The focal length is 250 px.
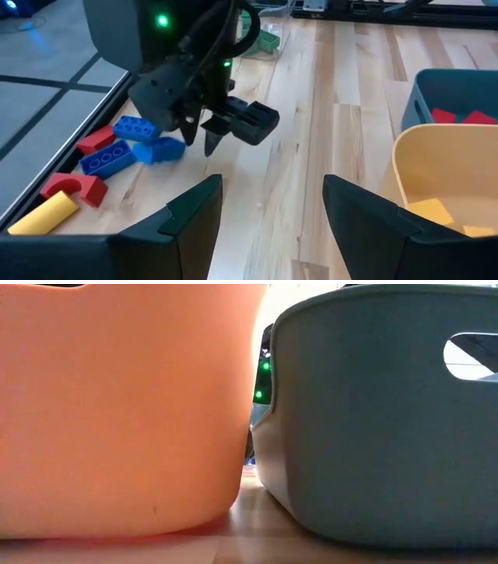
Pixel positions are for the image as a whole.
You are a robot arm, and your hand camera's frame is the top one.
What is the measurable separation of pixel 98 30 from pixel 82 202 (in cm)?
23.9

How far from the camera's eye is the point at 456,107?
373 millimetres

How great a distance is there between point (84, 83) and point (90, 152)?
72.94 inches

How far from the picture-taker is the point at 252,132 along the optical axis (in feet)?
0.817

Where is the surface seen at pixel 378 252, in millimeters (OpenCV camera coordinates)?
(35, 30, 68)

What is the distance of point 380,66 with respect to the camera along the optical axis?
0.480 metres

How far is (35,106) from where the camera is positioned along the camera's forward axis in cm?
170.7

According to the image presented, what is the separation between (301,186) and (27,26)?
3.328 m

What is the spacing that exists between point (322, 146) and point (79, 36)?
273.2cm

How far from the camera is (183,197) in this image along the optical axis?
0.263ft

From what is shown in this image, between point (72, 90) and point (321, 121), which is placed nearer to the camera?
point (321, 121)

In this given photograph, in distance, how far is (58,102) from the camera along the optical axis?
172.1 cm

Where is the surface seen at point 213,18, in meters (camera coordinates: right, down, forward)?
(-0.033, -0.107, 0.216)

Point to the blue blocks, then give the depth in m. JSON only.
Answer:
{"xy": [125, 146], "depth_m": 0.356}

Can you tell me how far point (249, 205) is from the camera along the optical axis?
31.1 cm

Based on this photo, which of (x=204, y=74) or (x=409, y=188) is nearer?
(x=204, y=74)

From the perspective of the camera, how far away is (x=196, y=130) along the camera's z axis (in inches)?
13.28

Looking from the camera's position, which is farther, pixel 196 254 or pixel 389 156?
pixel 389 156
